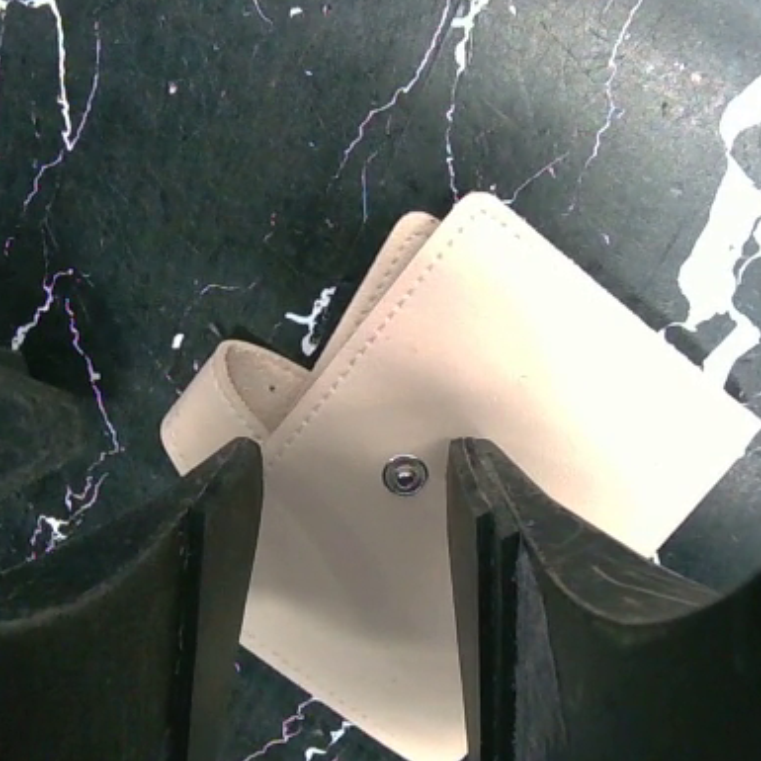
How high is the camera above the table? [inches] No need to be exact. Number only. 6
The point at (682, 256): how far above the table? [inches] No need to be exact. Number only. 0
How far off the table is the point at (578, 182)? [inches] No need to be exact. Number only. 0
